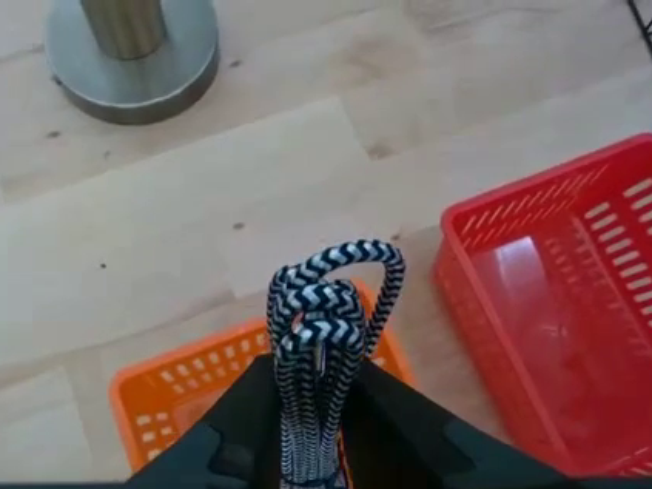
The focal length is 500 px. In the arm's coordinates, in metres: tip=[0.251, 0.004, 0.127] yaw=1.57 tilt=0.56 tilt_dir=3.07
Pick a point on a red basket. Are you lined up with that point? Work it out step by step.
Red basket: pixel (591, 272)
Going straight down, the gripper lands at: (304, 370)
Gap right in the picture ≈ 0.175 m
Gap up in the picture ≈ 0.057 m
Picture right, in the arm's axes = (cos(yaw), sin(yaw)) = (cos(1.57), sin(1.57)) = (0.001, 1.000)
Picture up, in the arm's axes = (-sin(yaw), cos(yaw)) = (-1.000, 0.001)
Move = gap right * picture right + gap up * picture up = 0.175 * (0.001, 1.000) + 0.057 * (-1.000, 0.001) = (-0.057, 0.175) m
New position = tip + move = (0.251, 0.004) + (-0.057, 0.175) = (0.194, 0.179) m
Length of the move = sqrt((-0.057)^2 + 0.175^2) = 0.184 m
Lined up (within 0.02 m)? 0.184 >= 0.02, so no
